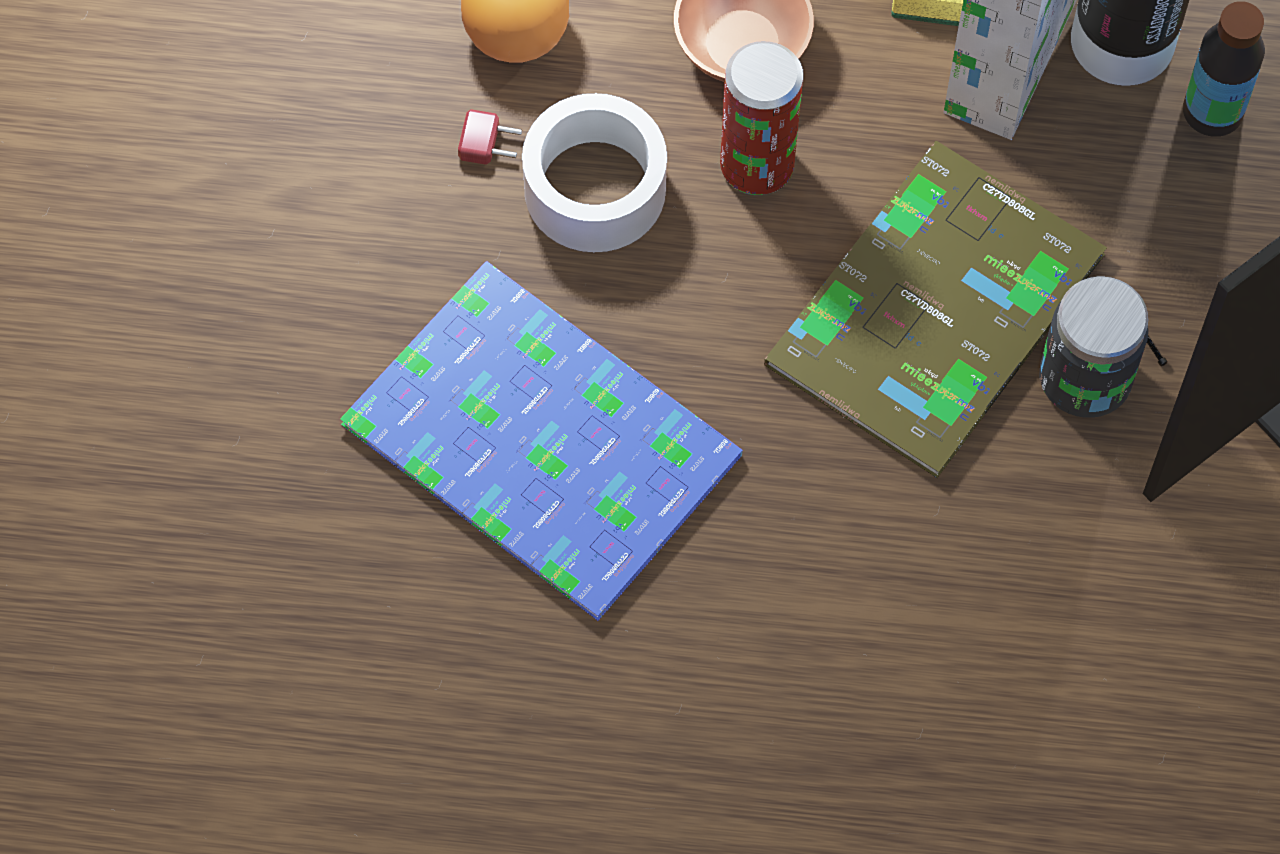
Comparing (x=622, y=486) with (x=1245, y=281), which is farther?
(x=622, y=486)

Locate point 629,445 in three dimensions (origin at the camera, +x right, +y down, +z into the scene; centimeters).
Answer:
(-0.7, 1.3, 238.2)

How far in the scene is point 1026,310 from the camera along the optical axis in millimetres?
2424

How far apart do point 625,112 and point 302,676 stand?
0.460 m

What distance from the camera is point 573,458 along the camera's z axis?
2378 mm

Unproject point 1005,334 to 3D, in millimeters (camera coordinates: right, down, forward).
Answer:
(254, -64, 2417)

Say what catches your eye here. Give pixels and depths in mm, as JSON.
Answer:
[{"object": "jar", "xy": [1094, 347], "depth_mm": 2314}, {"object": "book", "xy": [934, 308], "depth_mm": 2424}]

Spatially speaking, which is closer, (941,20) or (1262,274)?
(1262,274)

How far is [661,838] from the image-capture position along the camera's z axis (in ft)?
7.480

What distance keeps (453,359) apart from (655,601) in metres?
0.224

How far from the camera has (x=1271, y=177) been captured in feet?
8.138

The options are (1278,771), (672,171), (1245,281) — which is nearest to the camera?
(1245,281)

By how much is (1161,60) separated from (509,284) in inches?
19.59

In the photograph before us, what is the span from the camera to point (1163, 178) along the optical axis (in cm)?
248.0

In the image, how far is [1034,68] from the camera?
2.443 meters

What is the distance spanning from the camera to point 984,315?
2.422 m

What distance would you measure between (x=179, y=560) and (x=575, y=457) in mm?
278

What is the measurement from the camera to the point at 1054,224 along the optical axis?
8.043 ft
